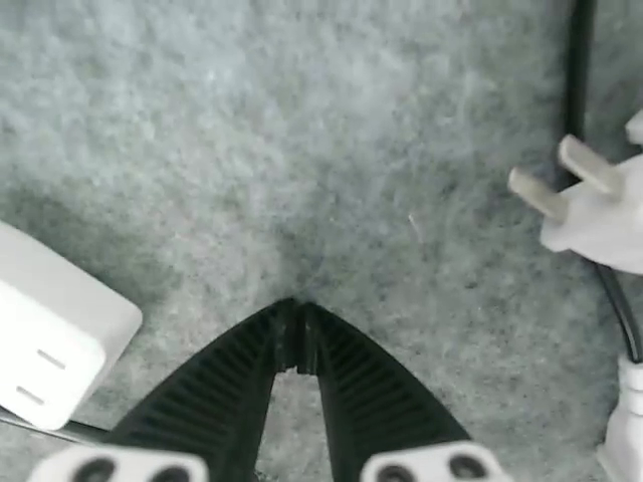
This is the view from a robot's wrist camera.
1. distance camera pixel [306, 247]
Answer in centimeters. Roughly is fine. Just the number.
11
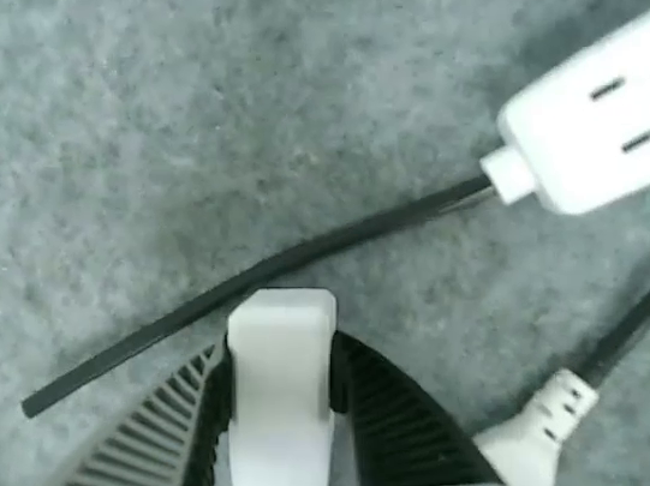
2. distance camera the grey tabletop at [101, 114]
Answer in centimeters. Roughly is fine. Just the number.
14
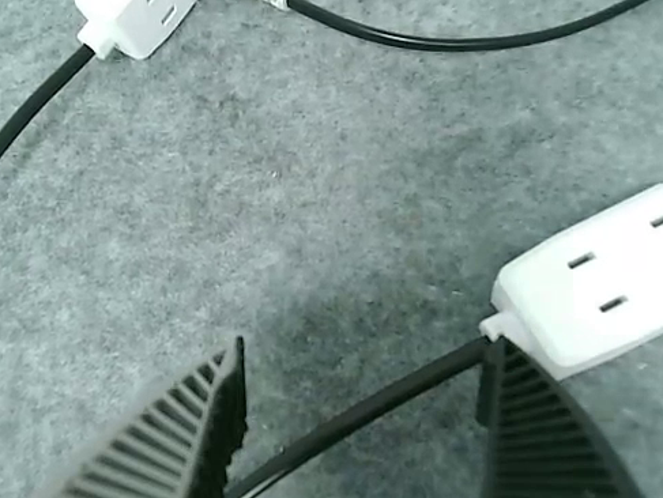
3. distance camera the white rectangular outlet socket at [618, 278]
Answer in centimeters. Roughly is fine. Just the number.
13
